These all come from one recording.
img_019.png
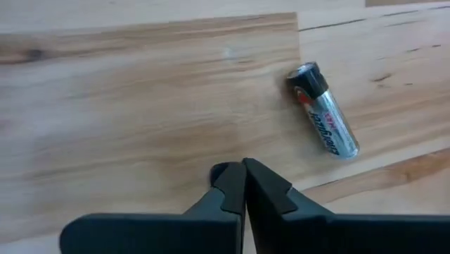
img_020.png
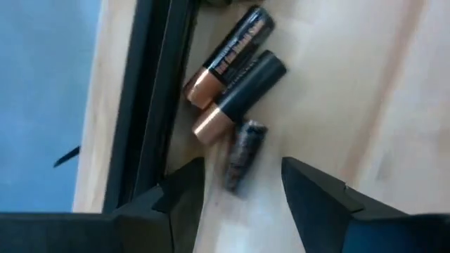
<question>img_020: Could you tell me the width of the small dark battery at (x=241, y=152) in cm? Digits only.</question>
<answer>1.2</answer>
